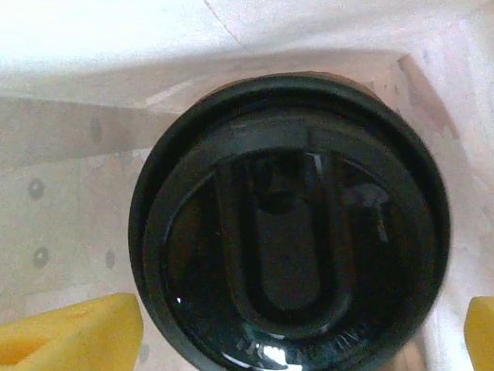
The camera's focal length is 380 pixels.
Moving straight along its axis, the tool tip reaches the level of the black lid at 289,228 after 0.5 centimeters.
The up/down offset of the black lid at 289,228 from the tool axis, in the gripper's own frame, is 2.1 centimeters up.
